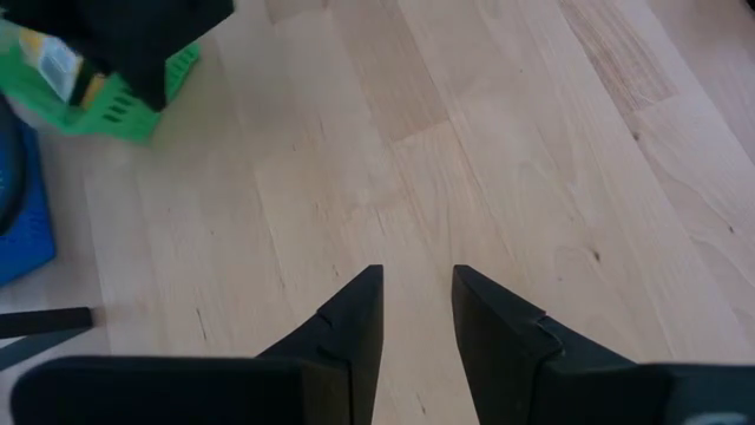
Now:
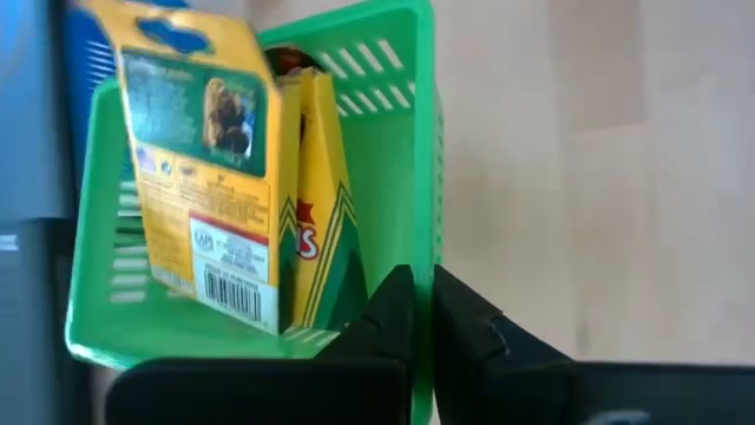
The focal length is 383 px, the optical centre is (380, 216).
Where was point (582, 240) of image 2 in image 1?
[428, 232]
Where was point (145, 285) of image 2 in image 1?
out of view
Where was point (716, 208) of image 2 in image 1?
[519, 173]
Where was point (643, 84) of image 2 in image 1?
[434, 94]
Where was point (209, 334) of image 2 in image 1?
out of view
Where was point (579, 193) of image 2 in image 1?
[413, 191]
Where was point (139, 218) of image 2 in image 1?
out of view
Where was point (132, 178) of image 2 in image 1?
out of view
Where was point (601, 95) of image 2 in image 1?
[406, 109]
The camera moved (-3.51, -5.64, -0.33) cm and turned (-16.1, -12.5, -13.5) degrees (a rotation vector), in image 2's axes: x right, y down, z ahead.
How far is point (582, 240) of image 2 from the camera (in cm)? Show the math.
In image 1: (428, 232)
Lens distortion: small
Corrected for the turn = (428, 232) rotated by (16.1, 12.5, 13.5) degrees = (527, 143)
Disparity in y = 143 - 240 = -97 px
Pixels from centre = 143 - 216 = -73 px
Depth = (focal length * move down - pixels from centre * move ahead) / disparity = (383 * (-5.64) - (-73) * (-0.33)) / (-97) = (-2160.12 - 24.09) / (-97) = -2184.21 / (-97) = 22.5 cm
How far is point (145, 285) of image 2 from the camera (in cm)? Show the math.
In image 1: out of view, so can't triangulate
Estimated depth ~ 17.0 cm
